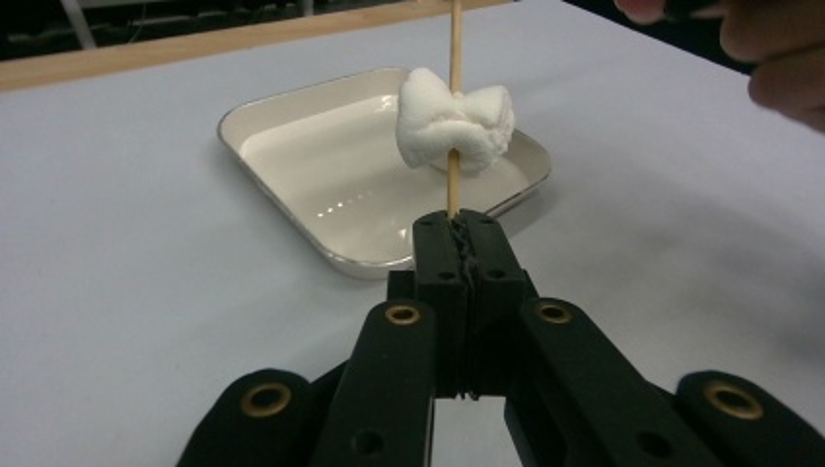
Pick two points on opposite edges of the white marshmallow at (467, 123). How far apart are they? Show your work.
True size ≈ 3.8 cm
Opposite edges: (400, 115), (512, 129)
Apparent size = √((512 - 400)² + (129 - 115)²) = 113 px
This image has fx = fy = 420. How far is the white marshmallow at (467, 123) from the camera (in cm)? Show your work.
Distance = focal length · true size / apparent size = 420 · 3.8 / 113 = 14.1 cm
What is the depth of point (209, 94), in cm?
29.0
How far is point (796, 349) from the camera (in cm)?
19.2
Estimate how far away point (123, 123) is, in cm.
25.8
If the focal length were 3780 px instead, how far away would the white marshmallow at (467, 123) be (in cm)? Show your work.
Distance = focal length · true size / apparent size = 3780 · 3.8 / 113 = 127.1 cm
